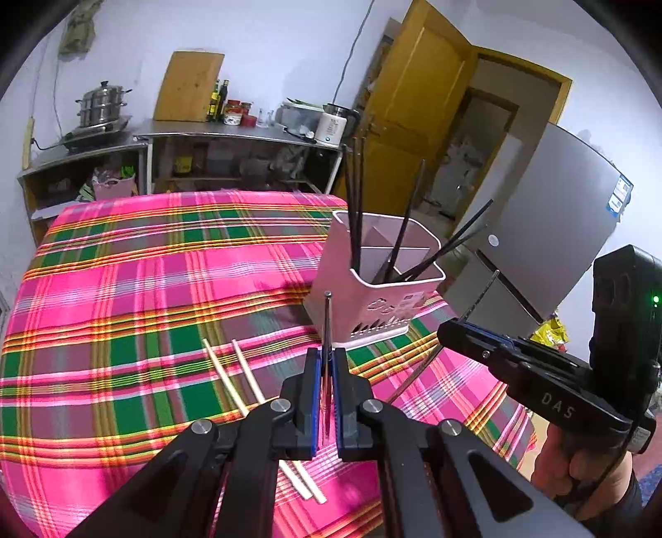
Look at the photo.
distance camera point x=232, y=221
447 mm.
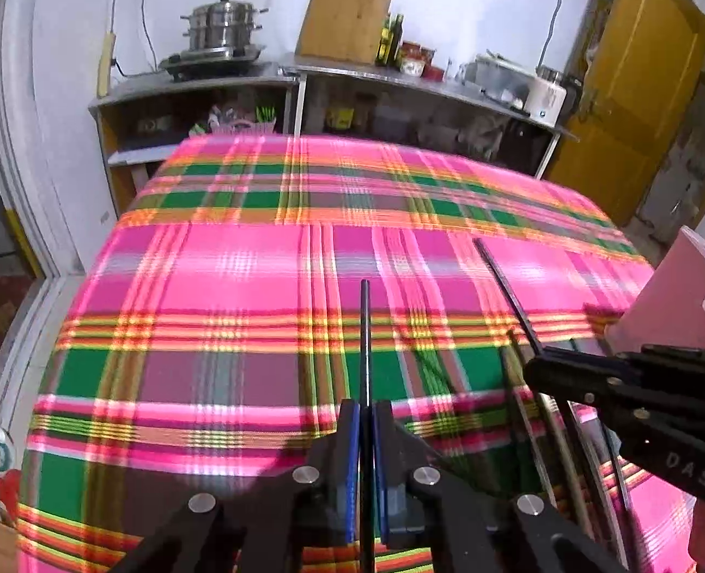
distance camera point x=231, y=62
840 mm.
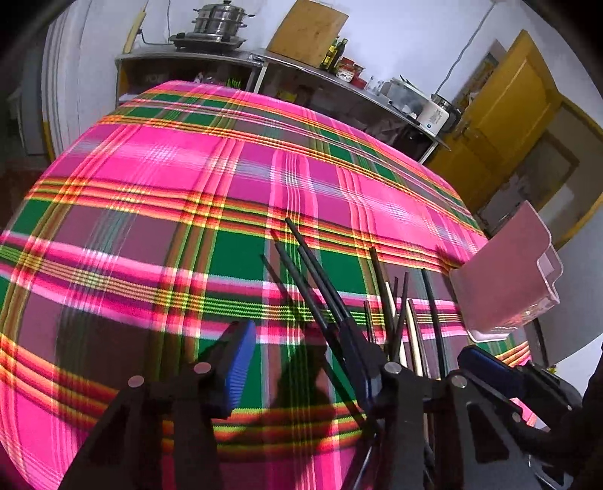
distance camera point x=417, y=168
461 mm.
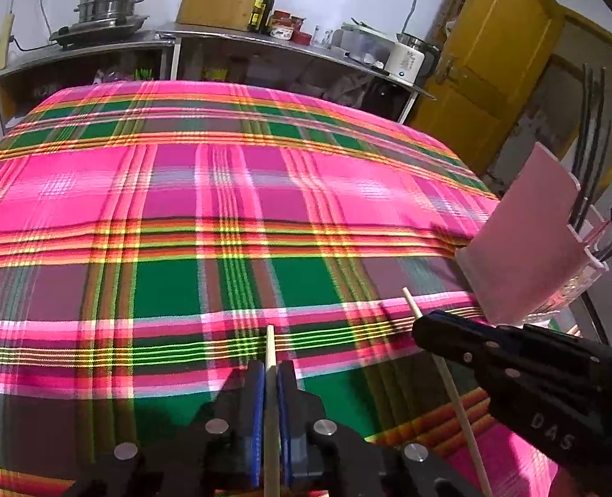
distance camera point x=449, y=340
129 mm.
